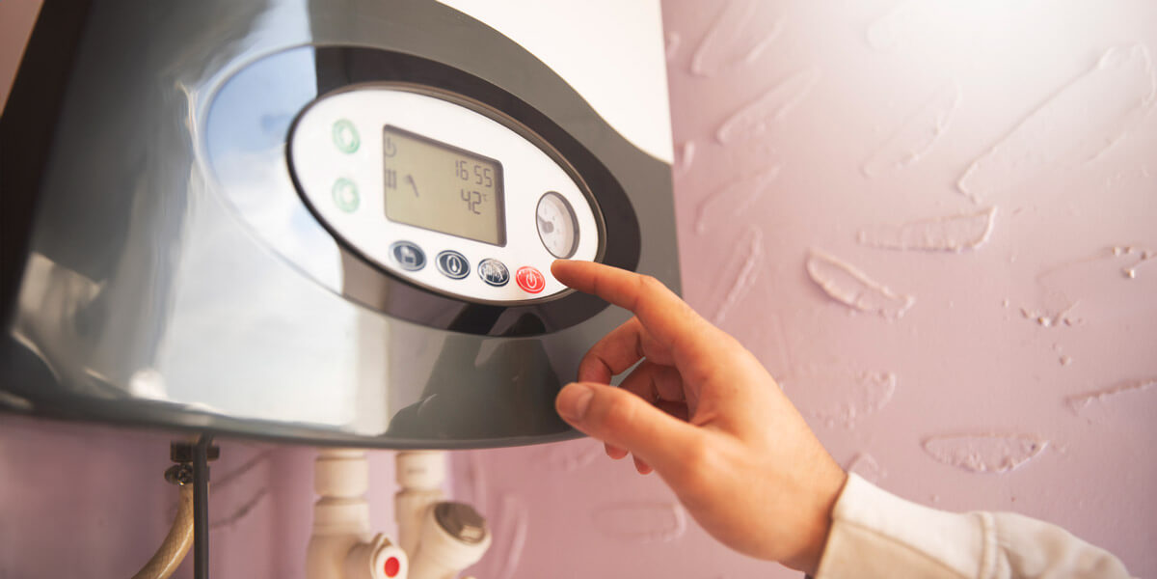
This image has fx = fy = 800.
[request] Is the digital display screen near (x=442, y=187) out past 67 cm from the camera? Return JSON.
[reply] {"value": false}
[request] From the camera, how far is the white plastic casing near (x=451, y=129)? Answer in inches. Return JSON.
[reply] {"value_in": 15.0}
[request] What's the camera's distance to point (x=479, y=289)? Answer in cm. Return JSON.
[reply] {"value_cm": 36.8}
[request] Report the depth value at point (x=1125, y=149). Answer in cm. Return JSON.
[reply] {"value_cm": 50.5}
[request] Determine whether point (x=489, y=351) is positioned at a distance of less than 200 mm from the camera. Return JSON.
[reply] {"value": false}
